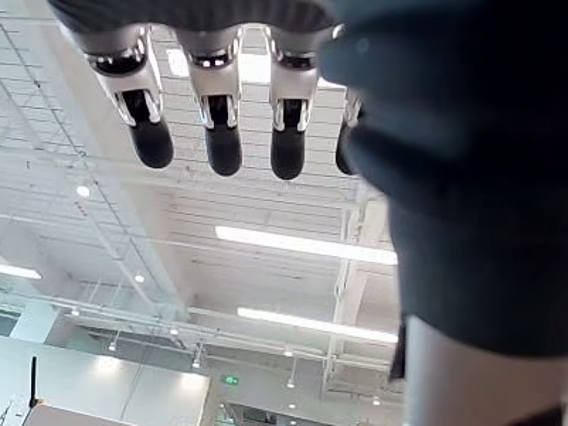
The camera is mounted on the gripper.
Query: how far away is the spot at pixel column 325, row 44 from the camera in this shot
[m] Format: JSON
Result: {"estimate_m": 0.063}
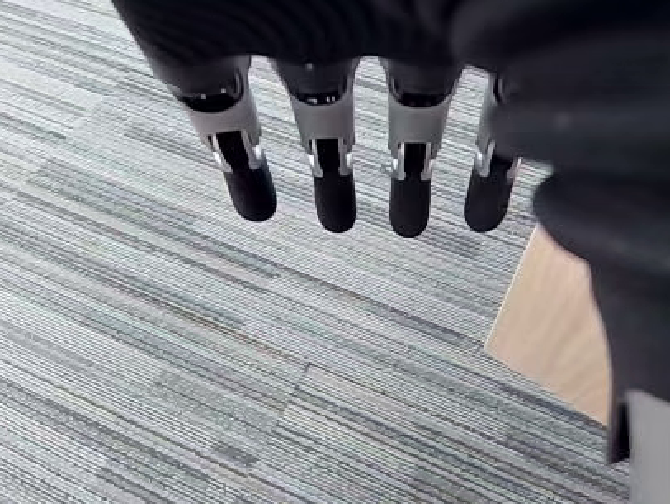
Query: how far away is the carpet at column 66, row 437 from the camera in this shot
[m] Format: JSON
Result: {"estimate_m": 0.534}
